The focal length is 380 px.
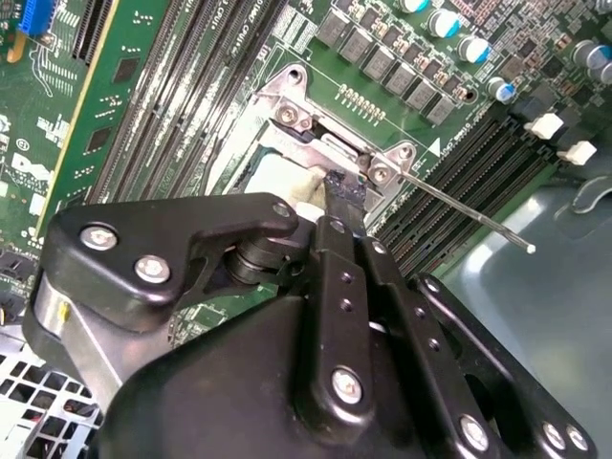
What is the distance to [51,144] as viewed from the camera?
0.526 ft

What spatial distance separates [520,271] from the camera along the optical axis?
0.543 feet

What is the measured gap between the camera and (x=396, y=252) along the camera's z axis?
7.42 inches

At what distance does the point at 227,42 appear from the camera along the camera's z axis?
137mm

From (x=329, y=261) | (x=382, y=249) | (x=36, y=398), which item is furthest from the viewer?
(x=36, y=398)

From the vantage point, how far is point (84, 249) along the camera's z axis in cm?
6.6

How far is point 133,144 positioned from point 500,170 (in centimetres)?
15.6

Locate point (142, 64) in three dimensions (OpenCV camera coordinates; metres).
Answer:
(-0.058, -0.059, 0.135)

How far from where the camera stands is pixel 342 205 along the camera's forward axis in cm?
14.4

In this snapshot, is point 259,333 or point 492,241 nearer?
point 259,333

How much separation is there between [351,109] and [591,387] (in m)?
0.13

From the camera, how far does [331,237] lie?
0.371ft

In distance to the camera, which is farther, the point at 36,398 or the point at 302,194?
the point at 36,398

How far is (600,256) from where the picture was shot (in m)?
0.14

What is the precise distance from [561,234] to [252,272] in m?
0.13

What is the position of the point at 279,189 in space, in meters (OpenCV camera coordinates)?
(-0.011, -0.016, 0.162)

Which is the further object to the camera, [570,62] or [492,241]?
[492,241]

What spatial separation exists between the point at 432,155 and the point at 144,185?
0.414 feet

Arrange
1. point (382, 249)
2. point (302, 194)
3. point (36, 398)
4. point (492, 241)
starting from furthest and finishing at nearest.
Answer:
1. point (36, 398)
2. point (492, 241)
3. point (302, 194)
4. point (382, 249)

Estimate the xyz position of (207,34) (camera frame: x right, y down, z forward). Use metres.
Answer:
(-0.035, -0.069, 0.135)

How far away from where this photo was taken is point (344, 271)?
0.10 m

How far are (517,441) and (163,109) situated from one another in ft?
0.50

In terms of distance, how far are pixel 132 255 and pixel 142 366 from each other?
2.1 centimetres
